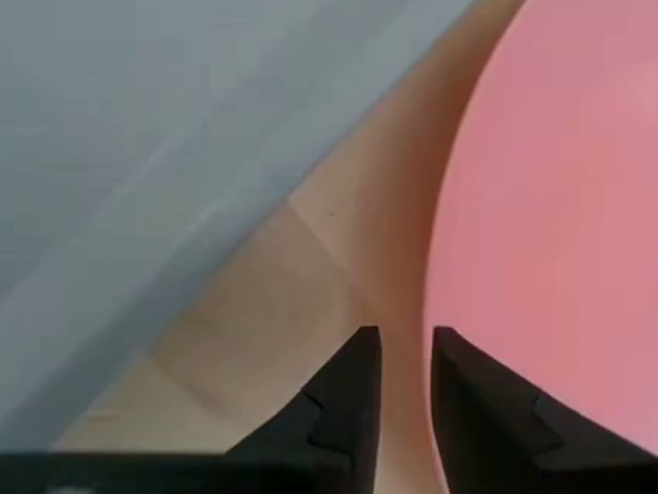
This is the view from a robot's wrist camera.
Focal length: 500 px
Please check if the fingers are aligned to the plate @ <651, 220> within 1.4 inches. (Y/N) N
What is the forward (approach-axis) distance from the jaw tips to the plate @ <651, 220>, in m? 0.058 meters
